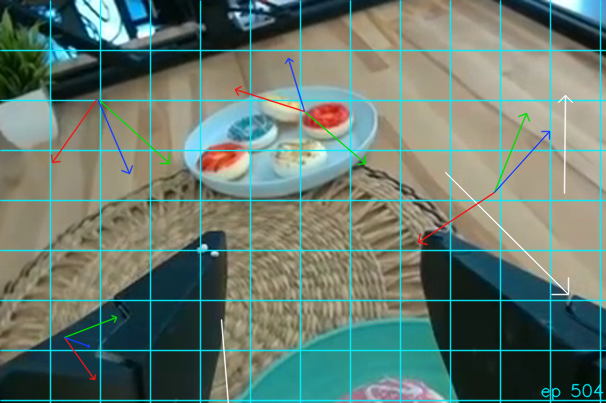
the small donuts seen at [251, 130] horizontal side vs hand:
Left.
